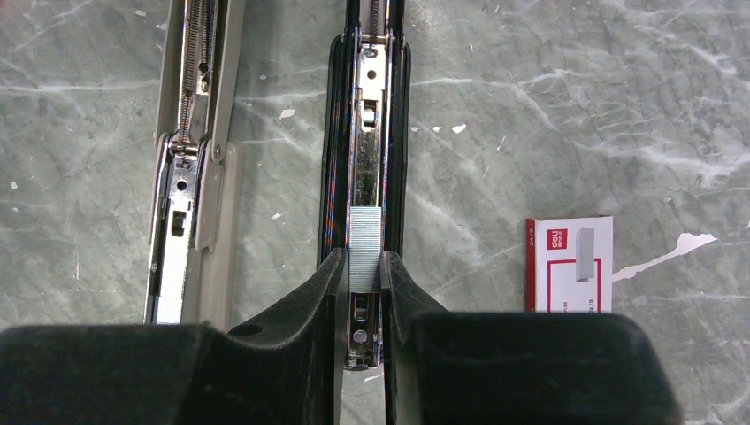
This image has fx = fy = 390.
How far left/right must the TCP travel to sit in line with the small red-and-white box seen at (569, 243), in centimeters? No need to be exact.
right: 9cm
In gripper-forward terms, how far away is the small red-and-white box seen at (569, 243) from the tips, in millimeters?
24mm
